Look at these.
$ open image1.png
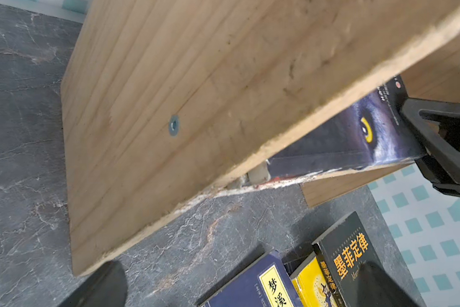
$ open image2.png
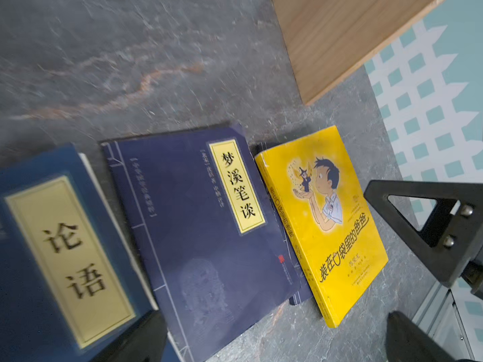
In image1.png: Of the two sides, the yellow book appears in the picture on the right.
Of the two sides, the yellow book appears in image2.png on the right.
